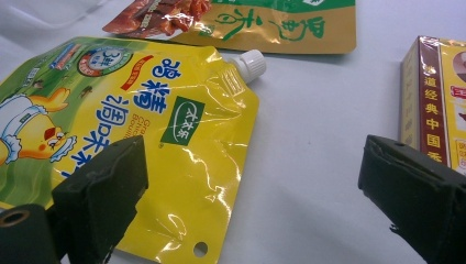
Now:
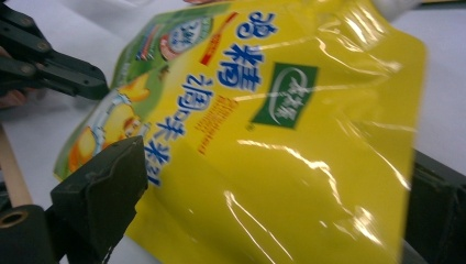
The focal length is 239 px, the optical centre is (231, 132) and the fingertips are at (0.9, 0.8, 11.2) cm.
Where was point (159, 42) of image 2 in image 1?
[79, 60]
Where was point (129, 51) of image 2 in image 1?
[40, 58]
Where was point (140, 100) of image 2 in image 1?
[57, 110]
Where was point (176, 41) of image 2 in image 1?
[95, 62]
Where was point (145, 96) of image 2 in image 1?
[63, 107]
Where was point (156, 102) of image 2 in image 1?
[74, 112]
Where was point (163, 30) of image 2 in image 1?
[83, 49]
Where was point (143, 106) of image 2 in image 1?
[60, 115]
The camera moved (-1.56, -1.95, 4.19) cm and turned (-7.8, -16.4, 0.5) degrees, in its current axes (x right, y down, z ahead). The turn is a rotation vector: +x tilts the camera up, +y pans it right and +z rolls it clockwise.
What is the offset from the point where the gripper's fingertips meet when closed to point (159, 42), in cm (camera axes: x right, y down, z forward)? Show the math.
In image 1: (79, 60)
Lens distortion: small
Corrected for the turn = (79, 60) rotated by (7.8, 16.4, -0.5) degrees = (157, 35)
Parallax in y = 35 - 42 = -7 px, too small to triangulate
Depth by eye ≈ 15.2 cm
Right of the camera = (x - centre x) * depth / focal length = (159 - 231) * 15.2 / 239 = -4.6 cm
Down from the camera = (y - centre y) * depth / focal length = (42 - 132) * 15.2 / 239 = -5.7 cm
Offset = (right, down, depth) - fingertips = (-4.6, -5.7, 15.2) - (0.9, 0.8, 11.2) = (-5.5, -6.5, 4.0) cm
Between the fingers? no
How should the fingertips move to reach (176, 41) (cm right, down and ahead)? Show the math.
In image 1: (95, 62)
Lens distortion: small
Corrected for the turn = (95, 62) rotated by (7.8, 16.4, -0.5) degrees = (170, 36)
Parallax in x = 170 - 176 = -6 px, too small to triangulate
Depth by eye ≈ 14.5 cm
Right of the camera = (x - centre x) * depth / focal length = (176 - 231) * 14.5 / 239 = -3.3 cm
Down from the camera = (y - centre y) * depth / focal length = (41 - 132) * 14.5 / 239 = -5.5 cm
Offset = (right, down, depth) - fingertips = (-3.3, -5.5, 14.5) - (0.9, 0.8, 11.2) = (-4.2, -6.3, 3.3) cm
Between the fingers? no
